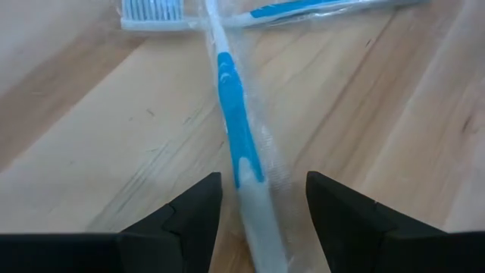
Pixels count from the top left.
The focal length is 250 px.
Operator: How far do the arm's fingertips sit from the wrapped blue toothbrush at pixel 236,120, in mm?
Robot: Approximately 30 mm.
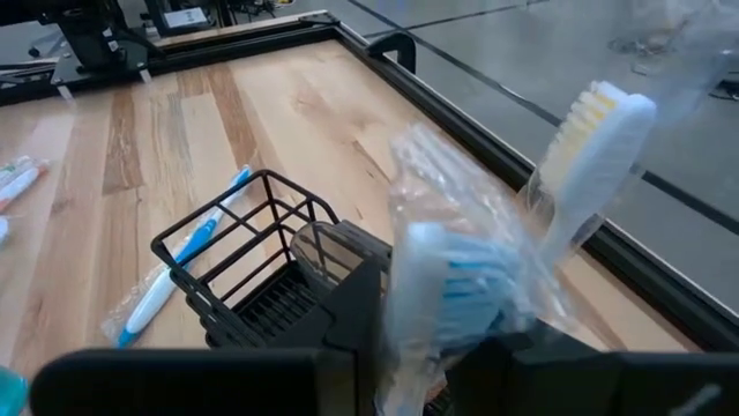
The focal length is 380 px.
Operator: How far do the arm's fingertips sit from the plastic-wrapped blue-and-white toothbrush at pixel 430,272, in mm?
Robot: Approximately 44 mm.
